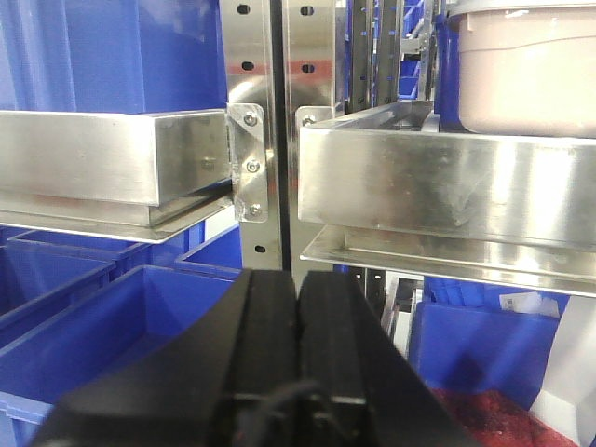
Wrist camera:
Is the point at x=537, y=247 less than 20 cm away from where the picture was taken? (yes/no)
No.
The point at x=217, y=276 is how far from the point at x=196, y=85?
About 47.3 cm.
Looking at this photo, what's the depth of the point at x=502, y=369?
About 88.8 cm.
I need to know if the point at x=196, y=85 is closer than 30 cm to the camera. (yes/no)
No.
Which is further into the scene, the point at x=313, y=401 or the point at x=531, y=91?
The point at x=531, y=91.
